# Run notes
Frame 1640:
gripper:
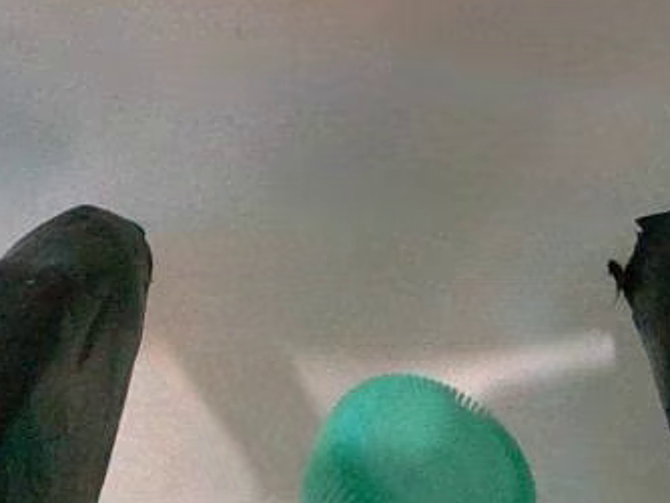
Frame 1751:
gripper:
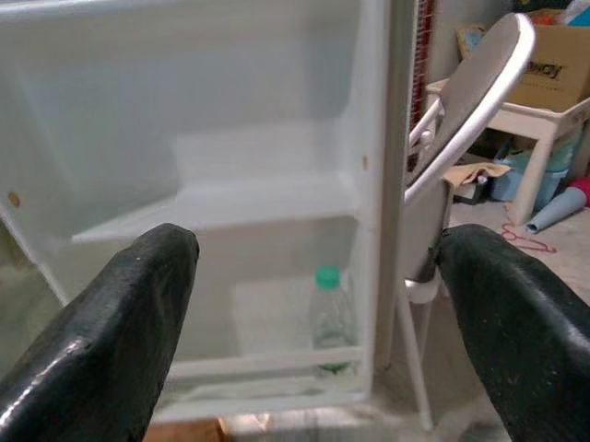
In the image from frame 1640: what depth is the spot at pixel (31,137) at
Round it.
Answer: 10 cm
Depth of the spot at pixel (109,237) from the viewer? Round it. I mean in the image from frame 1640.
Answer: 9 cm
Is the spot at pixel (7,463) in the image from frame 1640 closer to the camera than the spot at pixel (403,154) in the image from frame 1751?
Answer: yes
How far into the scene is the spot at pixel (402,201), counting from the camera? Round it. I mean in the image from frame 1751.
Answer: 41 cm
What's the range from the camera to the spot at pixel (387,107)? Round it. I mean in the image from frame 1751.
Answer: 32 cm
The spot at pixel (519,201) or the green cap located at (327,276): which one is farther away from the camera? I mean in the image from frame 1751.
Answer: the spot at pixel (519,201)
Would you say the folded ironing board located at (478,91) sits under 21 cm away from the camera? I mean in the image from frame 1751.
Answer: no
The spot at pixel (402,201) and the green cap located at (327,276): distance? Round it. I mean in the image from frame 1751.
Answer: 15 cm
